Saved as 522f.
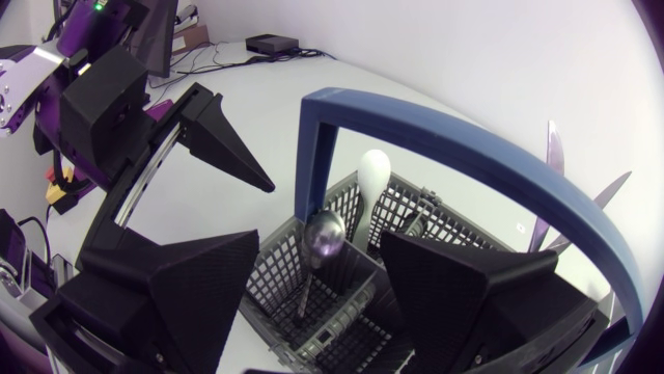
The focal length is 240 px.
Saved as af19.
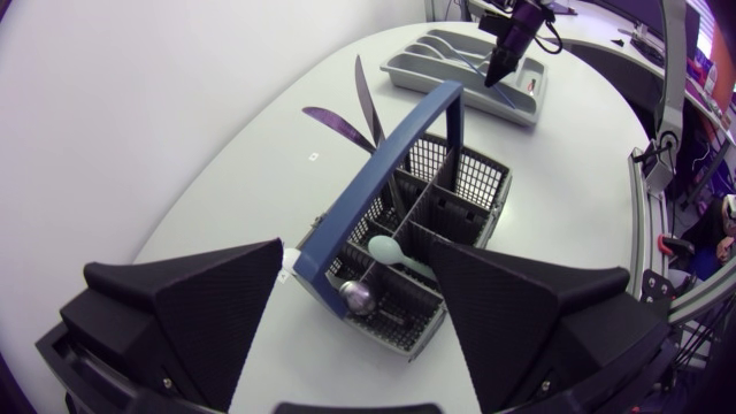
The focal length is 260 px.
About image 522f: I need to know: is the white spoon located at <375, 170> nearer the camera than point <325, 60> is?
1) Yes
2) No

1

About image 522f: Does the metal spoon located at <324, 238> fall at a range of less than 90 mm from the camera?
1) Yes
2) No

2

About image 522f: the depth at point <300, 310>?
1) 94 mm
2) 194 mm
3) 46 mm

2

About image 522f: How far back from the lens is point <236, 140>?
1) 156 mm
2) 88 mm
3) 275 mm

1

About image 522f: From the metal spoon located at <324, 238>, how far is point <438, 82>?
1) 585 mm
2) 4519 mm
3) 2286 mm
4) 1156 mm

1

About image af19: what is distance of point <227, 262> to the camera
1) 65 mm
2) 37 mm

1

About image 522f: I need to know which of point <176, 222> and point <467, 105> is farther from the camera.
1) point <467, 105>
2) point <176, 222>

1

